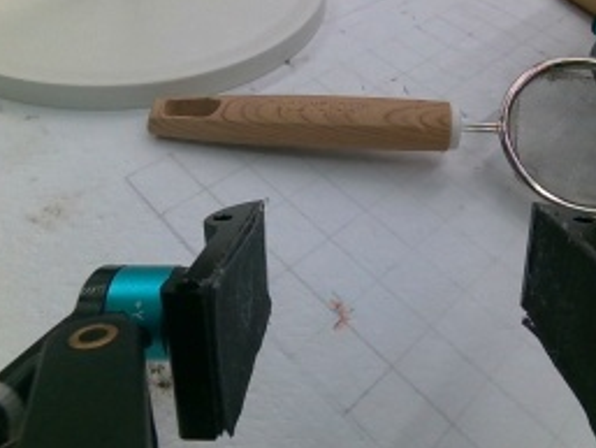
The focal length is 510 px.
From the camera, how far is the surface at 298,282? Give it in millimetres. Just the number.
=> 170
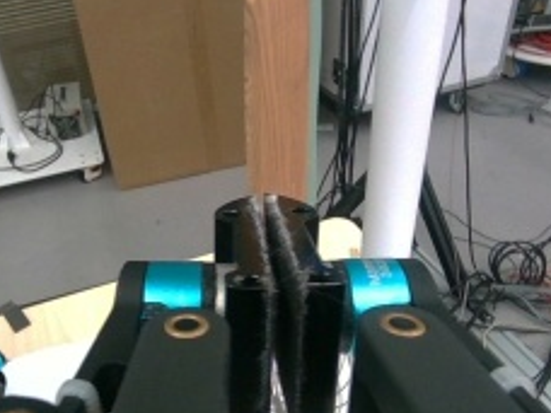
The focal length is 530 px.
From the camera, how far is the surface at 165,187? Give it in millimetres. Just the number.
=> 1925
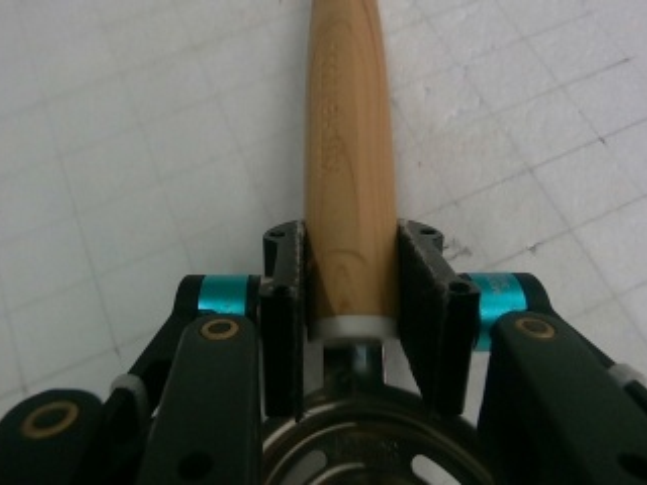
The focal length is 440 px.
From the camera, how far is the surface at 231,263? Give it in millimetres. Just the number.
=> 114
